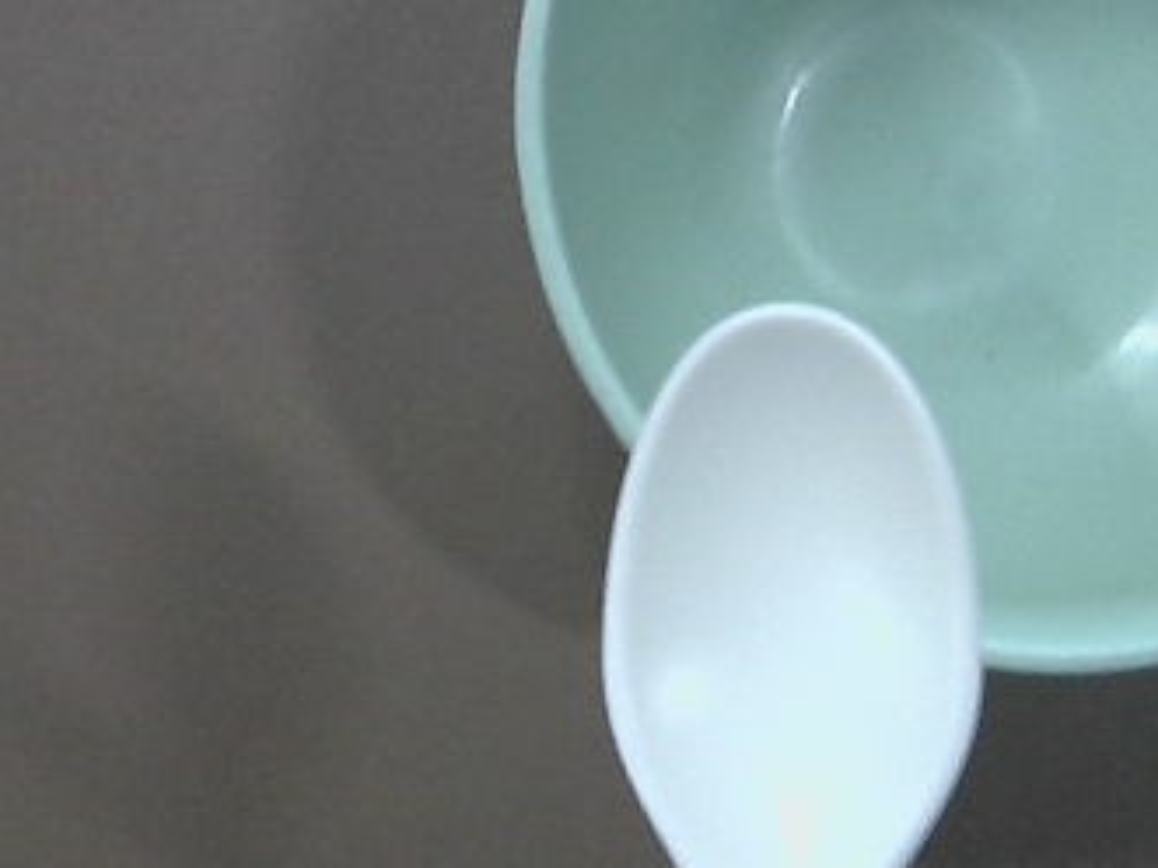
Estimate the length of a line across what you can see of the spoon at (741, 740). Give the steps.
Real span ≈ 3.2 cm
Edges: (617, 740), (967, 740)
Span in the image = 967 - 617 = 350 px
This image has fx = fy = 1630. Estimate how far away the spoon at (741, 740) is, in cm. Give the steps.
Distance from the camera = focal length * real span / span in the image = 1630 * 3.2 / 350 = 14.9 cm
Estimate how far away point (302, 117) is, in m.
0.243
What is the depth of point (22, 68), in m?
0.240
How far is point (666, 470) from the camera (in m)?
0.159
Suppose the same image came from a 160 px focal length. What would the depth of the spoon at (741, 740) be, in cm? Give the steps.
Distance from the camera = focal length * real span / span in the image = 160 * 3.2 / 350 = 1.5 cm
